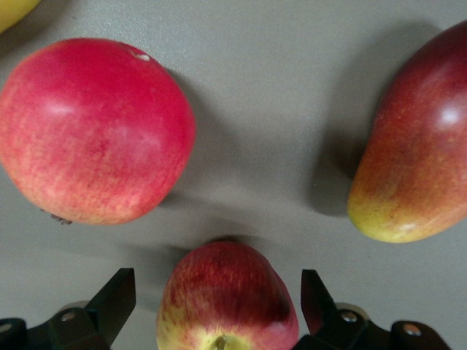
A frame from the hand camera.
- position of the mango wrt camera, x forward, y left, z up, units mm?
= (126, -81, 14)
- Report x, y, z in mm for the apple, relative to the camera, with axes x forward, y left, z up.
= (127, 4, -55)
